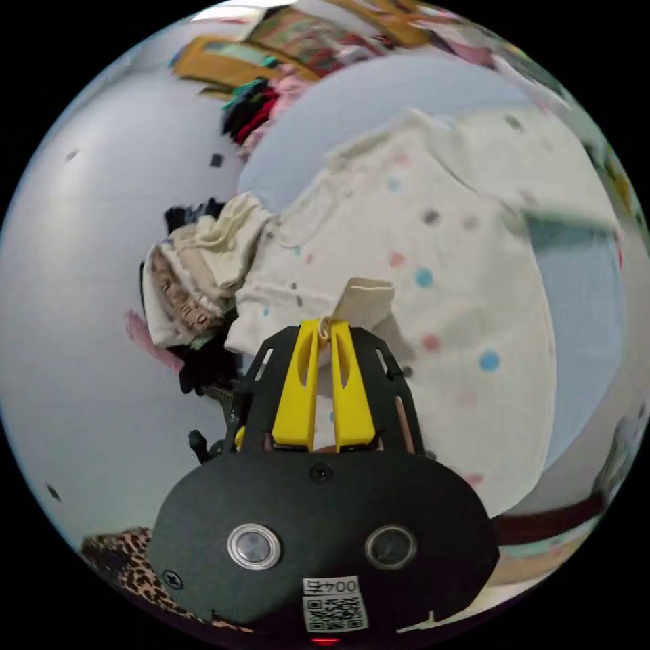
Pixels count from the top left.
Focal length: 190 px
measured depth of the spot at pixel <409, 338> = 19 cm
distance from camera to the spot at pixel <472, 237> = 13 cm
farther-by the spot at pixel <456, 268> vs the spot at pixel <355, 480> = 10 cm
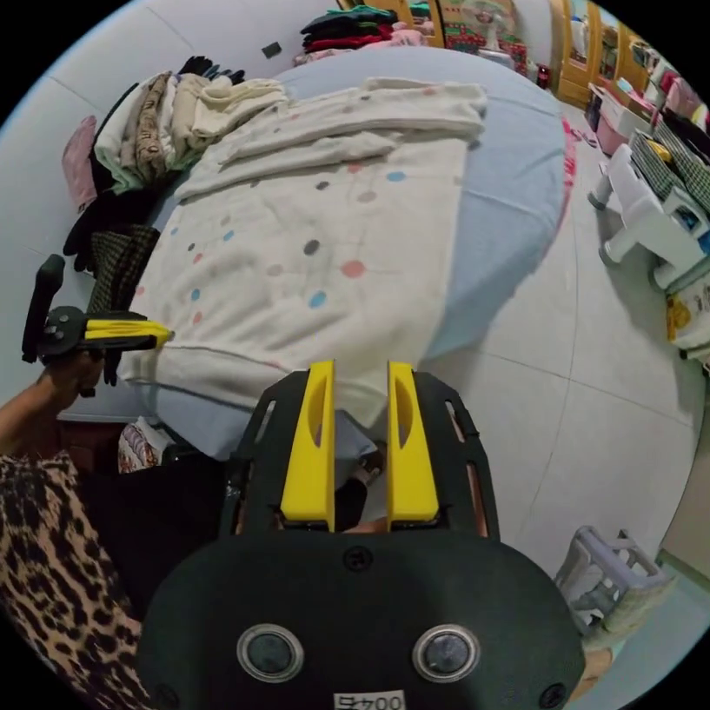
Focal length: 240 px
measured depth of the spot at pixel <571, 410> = 70 cm
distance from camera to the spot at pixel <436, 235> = 19 cm
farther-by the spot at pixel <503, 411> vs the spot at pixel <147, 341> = 54 cm
